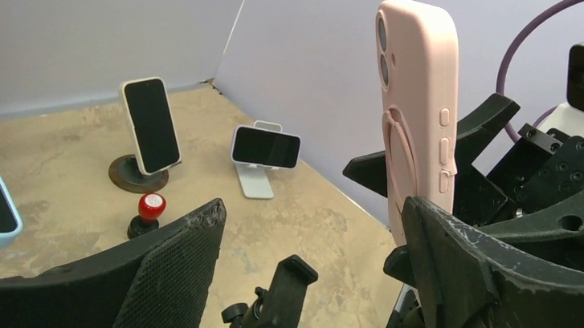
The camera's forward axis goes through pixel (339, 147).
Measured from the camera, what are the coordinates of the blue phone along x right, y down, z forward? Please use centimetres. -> [-21.1, 3.3, 21.4]
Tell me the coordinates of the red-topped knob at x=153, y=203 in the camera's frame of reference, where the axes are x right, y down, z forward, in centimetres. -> [-26.4, 8.0, 48.6]
